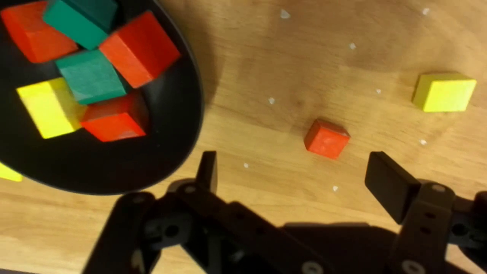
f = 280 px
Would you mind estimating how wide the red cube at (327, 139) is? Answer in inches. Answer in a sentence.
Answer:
The real width of the red cube at (327, 139) is roughly 1.4in.
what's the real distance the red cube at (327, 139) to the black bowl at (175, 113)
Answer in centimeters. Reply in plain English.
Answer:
Straight-line distance, the red cube at (327, 139) to the black bowl at (175, 113): 13.8cm.
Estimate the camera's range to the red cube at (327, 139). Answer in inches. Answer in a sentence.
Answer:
The camera is separated from the red cube at (327, 139) by 10.1in.
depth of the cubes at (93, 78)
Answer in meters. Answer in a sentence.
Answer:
The cubes at (93, 78) has a depth from the camera of 0.208m.
